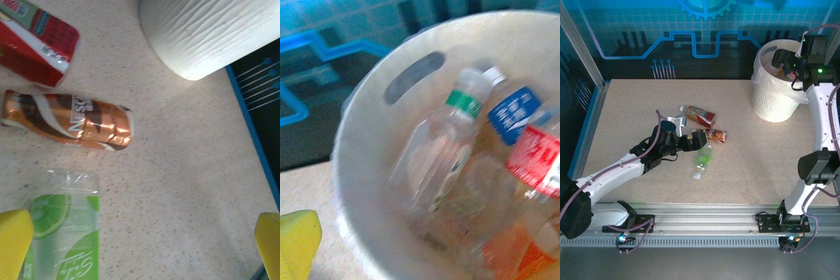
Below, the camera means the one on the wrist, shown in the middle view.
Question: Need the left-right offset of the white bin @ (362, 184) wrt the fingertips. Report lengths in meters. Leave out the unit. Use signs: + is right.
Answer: -0.07

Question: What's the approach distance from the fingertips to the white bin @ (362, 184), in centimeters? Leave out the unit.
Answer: 10

